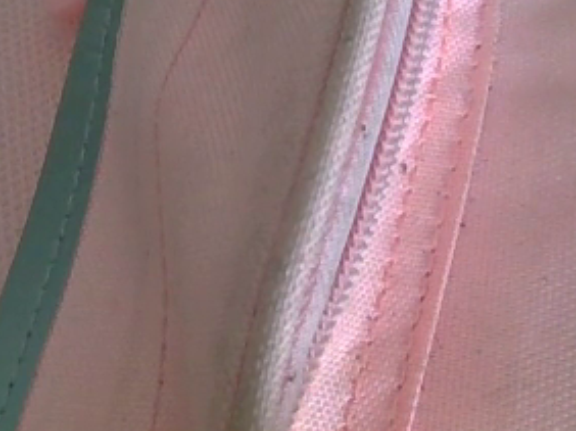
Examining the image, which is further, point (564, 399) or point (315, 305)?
point (564, 399)

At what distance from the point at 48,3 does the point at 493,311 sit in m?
0.093

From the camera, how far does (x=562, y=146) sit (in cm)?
12.7

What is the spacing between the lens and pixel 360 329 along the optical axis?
3.92 inches

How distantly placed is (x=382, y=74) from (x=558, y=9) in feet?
0.188

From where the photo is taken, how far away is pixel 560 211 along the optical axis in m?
0.123

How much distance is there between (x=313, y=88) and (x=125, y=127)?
37 mm

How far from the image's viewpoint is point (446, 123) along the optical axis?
4.77 inches

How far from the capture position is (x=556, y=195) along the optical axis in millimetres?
124

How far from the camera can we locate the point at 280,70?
0.101m

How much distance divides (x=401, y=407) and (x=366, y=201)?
0.031 m

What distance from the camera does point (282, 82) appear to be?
10.0 centimetres

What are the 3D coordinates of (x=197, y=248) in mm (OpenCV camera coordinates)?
(-12, 4, 100)

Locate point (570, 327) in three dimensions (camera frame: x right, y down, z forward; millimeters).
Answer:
(40, 16, 116)

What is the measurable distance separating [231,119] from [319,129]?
0.060 ft

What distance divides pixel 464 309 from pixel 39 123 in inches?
3.05

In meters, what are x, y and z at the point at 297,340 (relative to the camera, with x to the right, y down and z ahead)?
(0.001, 0.013, 0.083)

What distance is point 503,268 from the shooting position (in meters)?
0.121

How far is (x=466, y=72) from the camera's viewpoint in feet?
0.414
